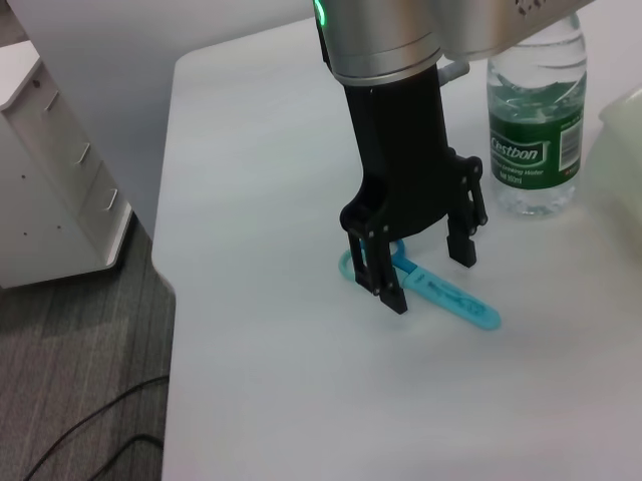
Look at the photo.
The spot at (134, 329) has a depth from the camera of 1.534 m.
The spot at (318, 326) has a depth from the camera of 0.405 m.
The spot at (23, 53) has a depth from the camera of 1.525 m.
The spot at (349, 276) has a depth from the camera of 0.430 m.
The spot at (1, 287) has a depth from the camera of 1.713 m.
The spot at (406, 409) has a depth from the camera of 0.347 m.
